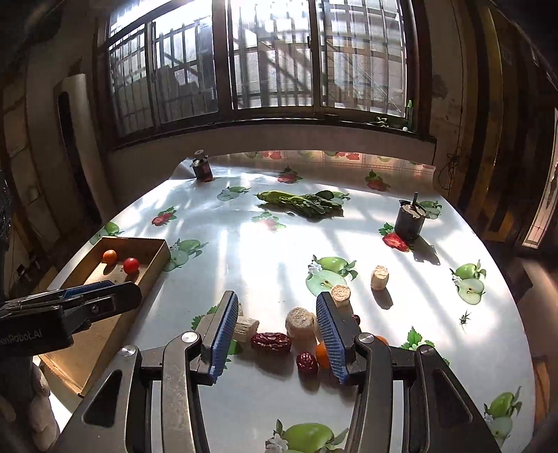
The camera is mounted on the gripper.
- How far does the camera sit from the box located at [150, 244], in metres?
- The camera is 0.348 metres from the box located at [150, 244].
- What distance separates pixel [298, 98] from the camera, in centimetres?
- I'd estimate 113.5 centimetres.
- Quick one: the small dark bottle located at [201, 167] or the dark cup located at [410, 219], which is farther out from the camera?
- The small dark bottle, I'd say.
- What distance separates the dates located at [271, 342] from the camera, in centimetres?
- It's 20.8 centimetres away.
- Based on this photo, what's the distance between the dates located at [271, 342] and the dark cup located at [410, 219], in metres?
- Looks like 0.321 metres.
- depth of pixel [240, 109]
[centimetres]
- Estimated at 123.1 centimetres.
